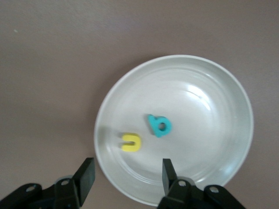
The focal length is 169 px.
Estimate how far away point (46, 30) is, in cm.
19.1
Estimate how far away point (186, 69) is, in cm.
20.2
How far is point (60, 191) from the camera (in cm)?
10.3
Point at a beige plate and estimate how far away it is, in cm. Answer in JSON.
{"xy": [209, 131], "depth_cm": 23.0}
